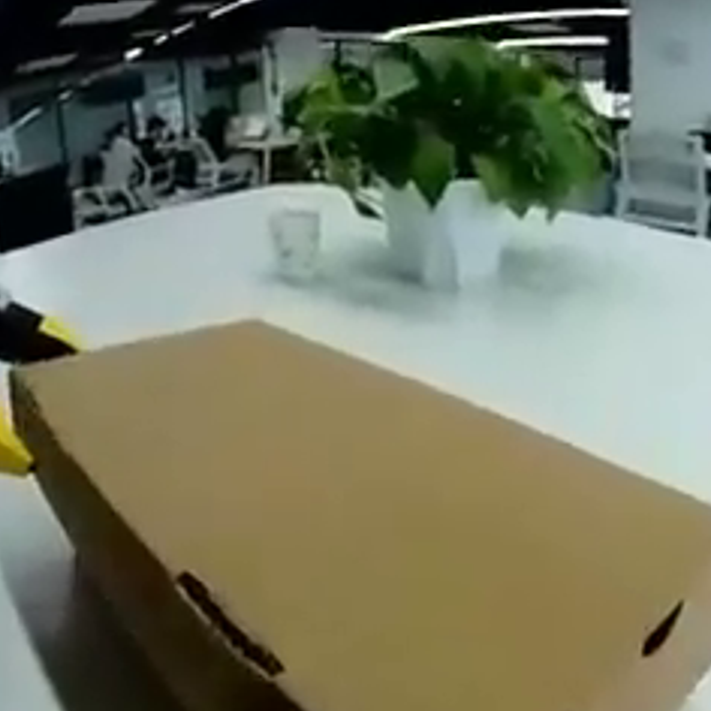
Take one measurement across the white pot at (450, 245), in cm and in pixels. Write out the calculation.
Physical span ≈ 14.4 cm
Opposite edges: (389, 241), (506, 230)
Apparent span = √((506 - 389)² + (241 - 230)²) = 118 px
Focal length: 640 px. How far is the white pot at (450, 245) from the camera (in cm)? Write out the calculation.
Depth = focal length × physical span / apparent span = 640 × 14.4 / 118 = 78.1 cm
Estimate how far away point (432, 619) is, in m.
0.123
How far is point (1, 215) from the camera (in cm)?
213.1
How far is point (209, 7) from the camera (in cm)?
510.4
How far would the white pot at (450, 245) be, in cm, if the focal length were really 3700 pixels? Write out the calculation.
Depth = focal length × physical span / apparent span = 3700 × 14.4 / 118 = 451.5 cm
